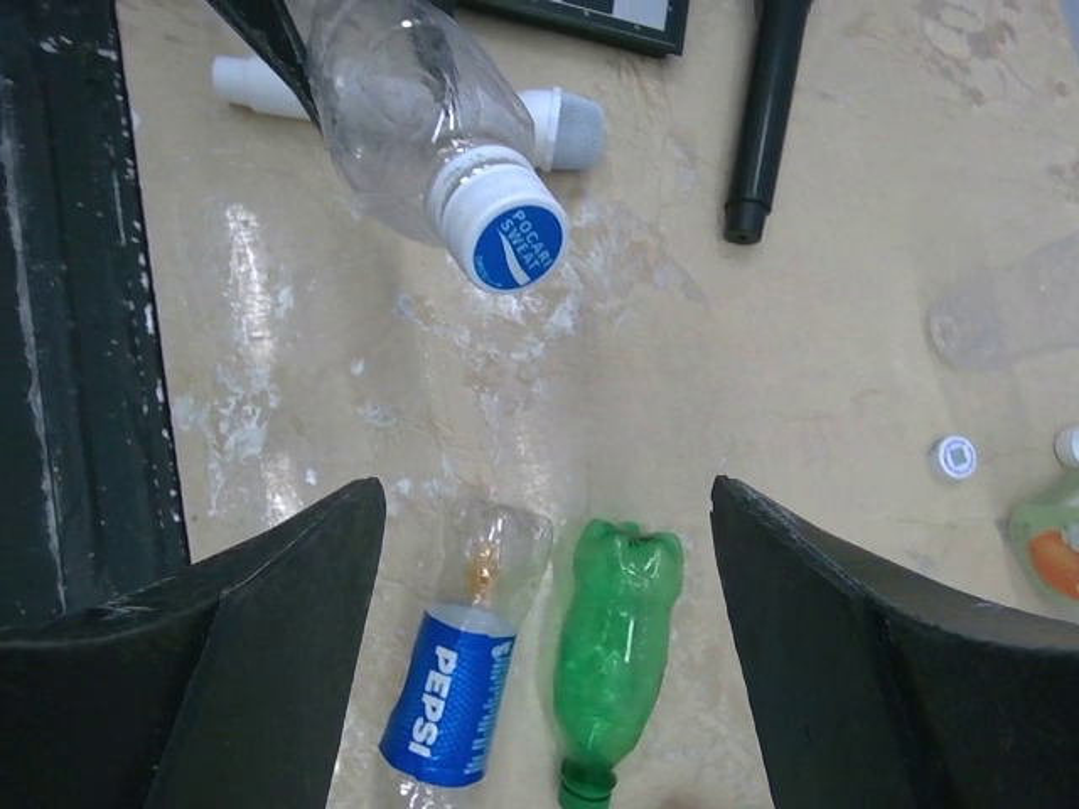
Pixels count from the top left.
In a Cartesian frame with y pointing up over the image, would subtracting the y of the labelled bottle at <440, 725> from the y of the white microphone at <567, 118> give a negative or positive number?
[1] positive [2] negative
1
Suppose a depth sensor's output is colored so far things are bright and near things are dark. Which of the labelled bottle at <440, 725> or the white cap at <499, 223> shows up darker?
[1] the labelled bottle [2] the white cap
2
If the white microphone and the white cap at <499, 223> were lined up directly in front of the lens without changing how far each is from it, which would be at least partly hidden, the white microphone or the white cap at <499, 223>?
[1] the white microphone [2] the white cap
1
